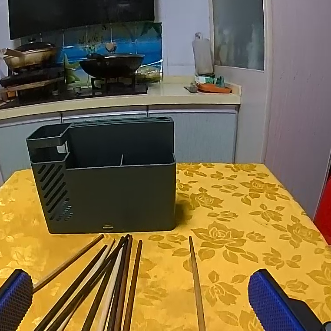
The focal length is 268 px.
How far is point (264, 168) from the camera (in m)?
0.617
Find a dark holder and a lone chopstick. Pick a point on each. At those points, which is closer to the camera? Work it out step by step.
Dark holder: pixel (113, 193), depth ~ 38.8 cm
Lone chopstick: pixel (200, 328), depth ~ 25.9 cm
Compare the depths: 25.9 < 38.8
Answer: lone chopstick
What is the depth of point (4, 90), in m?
1.395
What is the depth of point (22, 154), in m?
1.150
